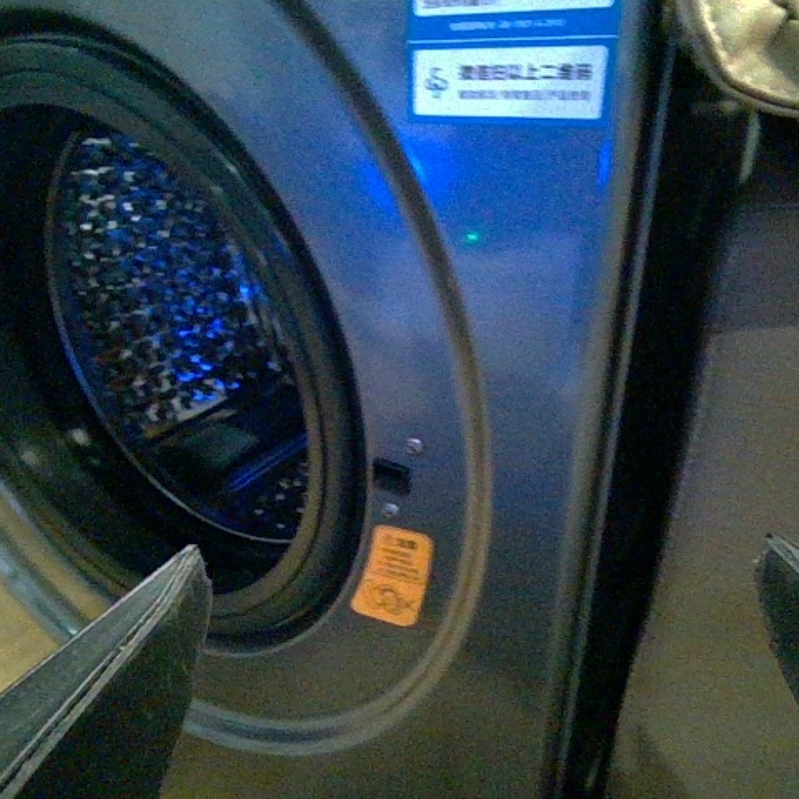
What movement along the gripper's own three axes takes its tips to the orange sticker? 18 mm left, 166 mm down, 166 mm forward
